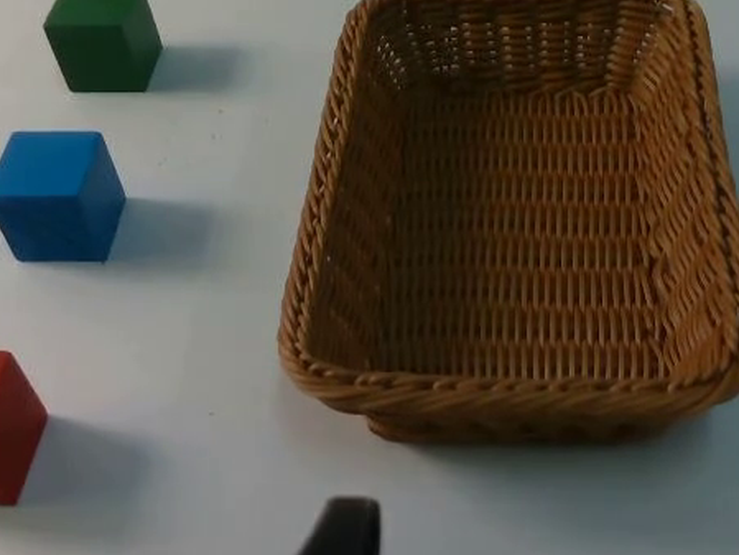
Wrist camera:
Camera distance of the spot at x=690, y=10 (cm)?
about 53.9 centimeters

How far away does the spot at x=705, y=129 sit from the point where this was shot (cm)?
about 47.8 centimeters

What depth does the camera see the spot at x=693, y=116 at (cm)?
about 49.0 centimeters

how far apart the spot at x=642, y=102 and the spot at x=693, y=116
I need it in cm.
about 9.0 centimeters

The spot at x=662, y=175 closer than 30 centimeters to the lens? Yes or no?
no

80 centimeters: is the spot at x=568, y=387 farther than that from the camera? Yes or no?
no

